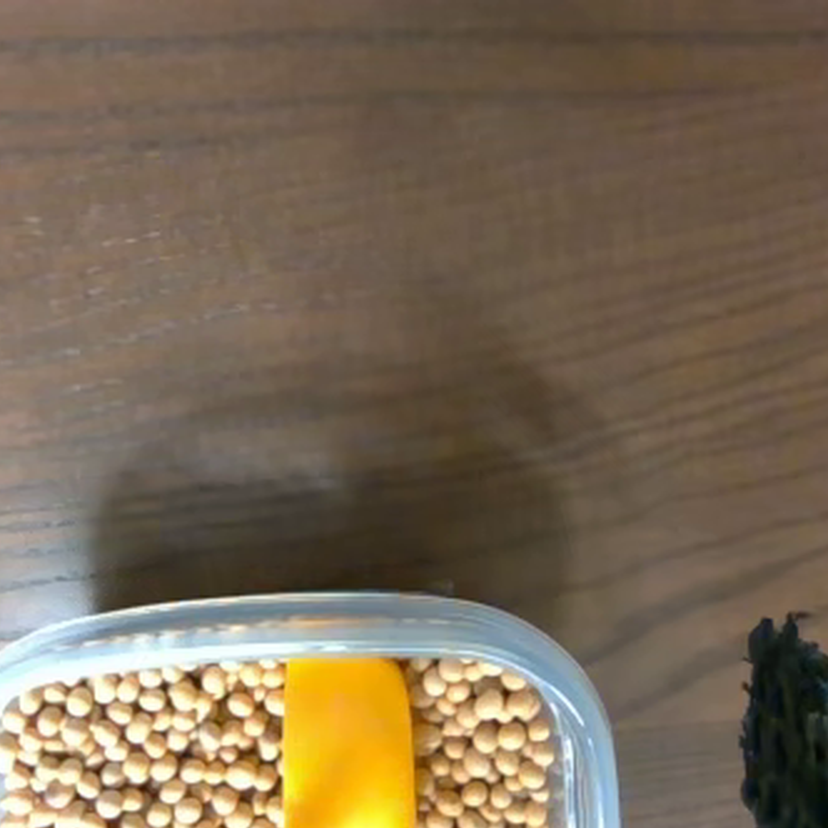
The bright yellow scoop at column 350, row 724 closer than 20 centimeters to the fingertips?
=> Yes.
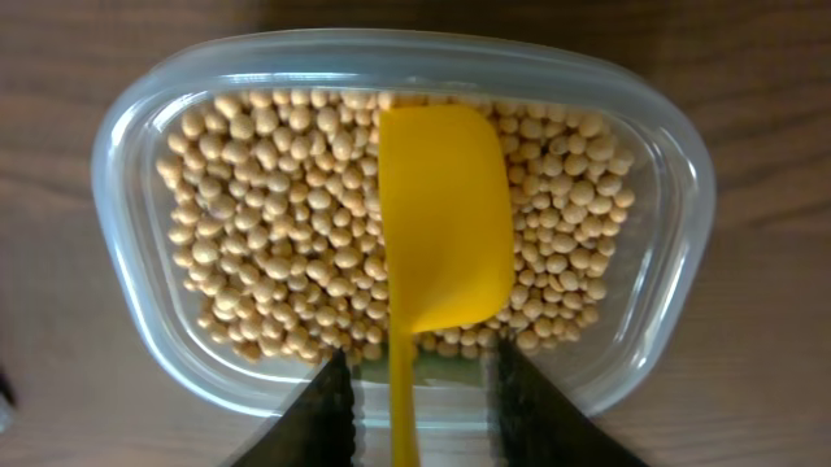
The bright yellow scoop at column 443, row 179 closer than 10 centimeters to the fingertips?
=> Yes.
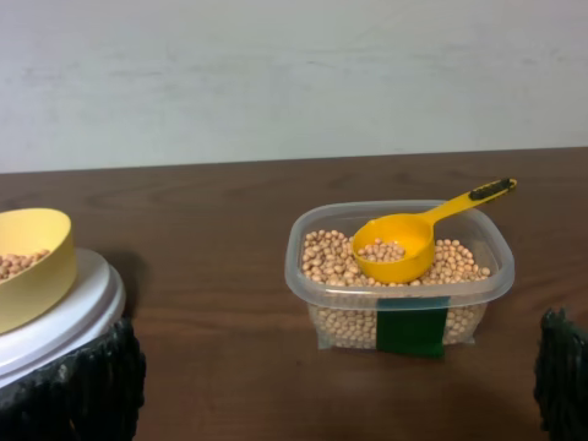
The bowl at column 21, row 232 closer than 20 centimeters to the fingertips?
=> No.
